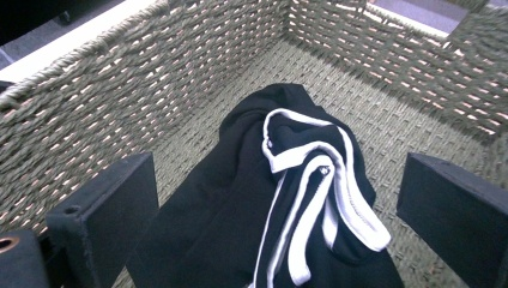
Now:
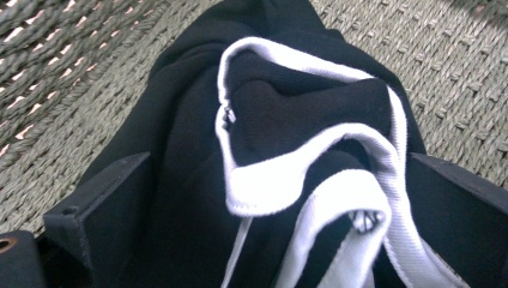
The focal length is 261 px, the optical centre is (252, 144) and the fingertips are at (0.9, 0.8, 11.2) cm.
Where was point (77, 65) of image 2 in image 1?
[176, 117]
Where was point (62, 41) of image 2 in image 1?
[176, 104]
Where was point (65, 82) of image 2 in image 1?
[169, 126]
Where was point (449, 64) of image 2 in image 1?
[387, 126]
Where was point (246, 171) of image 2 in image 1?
[279, 156]
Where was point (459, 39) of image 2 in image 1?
[392, 113]
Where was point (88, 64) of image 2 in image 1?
[182, 117]
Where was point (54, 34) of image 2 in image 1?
[174, 101]
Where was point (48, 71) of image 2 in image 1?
[164, 119]
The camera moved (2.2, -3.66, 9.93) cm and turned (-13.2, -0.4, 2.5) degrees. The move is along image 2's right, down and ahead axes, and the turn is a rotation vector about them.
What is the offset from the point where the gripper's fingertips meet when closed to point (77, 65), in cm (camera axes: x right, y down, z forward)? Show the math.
Match in image 1: (176, 117)
Lens distortion: small
With the camera's turn undone = (176, 117) rotated by (13.2, 0.4, -2.5) degrees = (172, 57)
Parallax in x = 172 - 77 = 95 px
Pixels from centre = 172 - 252 = -80 px
Depth = (focal length * move right - pixels from centre * move ahead) / parallax = (261 * 2.2 - (-80) * 9.93) / 95 = (574.2 - (-794.4)) / 95 = 1368.6 / 95 = 14.4 cm
Right of the camera: about -9.8 cm
Down from the camera: about -4.4 cm
From the fingertips = (right, down, depth) - fingertips = (-9.8, -4.4, 14.4) - (0.9, 0.8, 11.2) = (-10.7, -5.2, 3.2) cm
Between the fingers? no
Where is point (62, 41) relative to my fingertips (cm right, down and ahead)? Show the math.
Match in image 1: (176, 104)
Lens distortion: small
With the camera's turn undone = (176, 104) rotated by (13.2, 0.4, -2.5) degrees = (170, 43)
Parallax in x = 170 - 62 = 108 px
Pixels from centre = 170 - 252 = -82 px
Depth = (focal length * move right - pixels from centre * move ahead) / parallax = (261 * 2.2 - (-82) * 9.93) / 108 = (574.2 - (-814.26)) / 108 = 1388.46 / 108 = 12.9 cm
Right of the camera: about -9.5 cm
Down from the camera: about -5.2 cm
From the fingertips = (right, down, depth) - fingertips = (-9.5, -5.2, 12.9) - (0.9, 0.8, 11.2) = (-10.4, -6.0, 1.7) cm
Between the fingers? no
